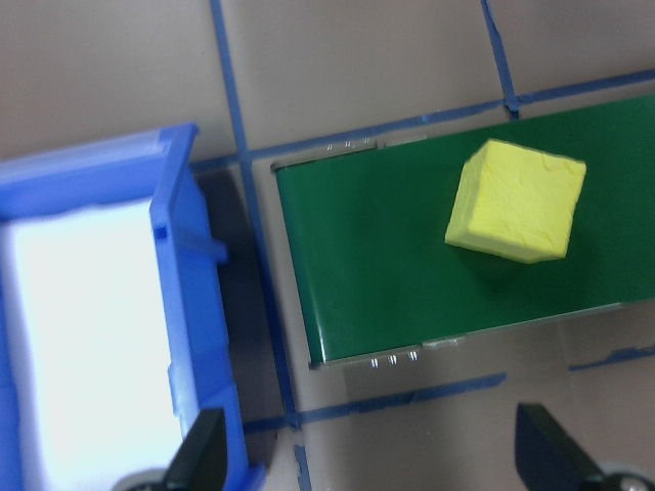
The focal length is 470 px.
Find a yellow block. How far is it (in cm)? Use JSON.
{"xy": [516, 199], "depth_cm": 29.0}
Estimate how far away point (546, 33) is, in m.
0.423
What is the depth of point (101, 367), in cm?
38.3
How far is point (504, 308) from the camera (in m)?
0.333
